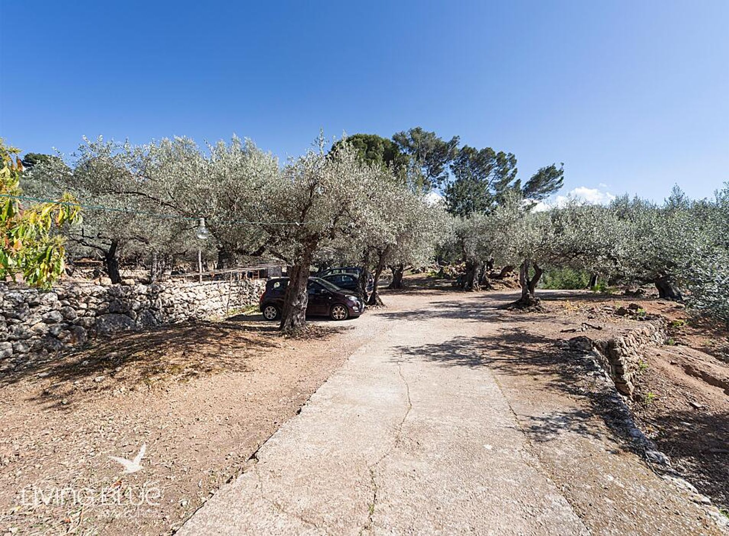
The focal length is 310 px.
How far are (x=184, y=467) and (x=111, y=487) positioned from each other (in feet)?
2.00

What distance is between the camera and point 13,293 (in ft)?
22.2

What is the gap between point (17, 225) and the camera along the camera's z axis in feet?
9.52

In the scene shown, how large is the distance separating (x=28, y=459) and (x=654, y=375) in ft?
37.2

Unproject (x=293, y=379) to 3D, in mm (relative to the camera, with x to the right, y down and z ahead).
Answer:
(-1389, 2185, 6078)

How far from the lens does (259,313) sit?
14008 mm

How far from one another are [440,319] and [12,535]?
38.6ft

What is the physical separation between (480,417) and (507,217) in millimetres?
15589

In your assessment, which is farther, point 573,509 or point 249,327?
point 249,327

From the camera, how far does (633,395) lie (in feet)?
21.5

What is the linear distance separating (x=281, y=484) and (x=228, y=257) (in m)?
10.00

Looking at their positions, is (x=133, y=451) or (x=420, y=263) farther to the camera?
(x=420, y=263)

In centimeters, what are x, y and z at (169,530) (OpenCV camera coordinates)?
(-157, 211, 250)

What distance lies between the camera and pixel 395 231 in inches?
424

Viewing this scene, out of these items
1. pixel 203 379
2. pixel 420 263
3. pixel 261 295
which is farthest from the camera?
pixel 420 263

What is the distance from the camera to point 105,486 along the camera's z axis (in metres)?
3.00

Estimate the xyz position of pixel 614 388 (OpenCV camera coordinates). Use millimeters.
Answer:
(4491, 2155, 5559)

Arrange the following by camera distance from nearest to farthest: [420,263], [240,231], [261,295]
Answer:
[240,231] < [261,295] < [420,263]

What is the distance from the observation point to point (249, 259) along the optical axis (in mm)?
10523

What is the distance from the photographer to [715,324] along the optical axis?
592 cm

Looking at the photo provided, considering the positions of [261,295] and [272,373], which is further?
[261,295]

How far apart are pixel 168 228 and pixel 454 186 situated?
91.3 ft

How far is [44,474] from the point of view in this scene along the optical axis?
318cm
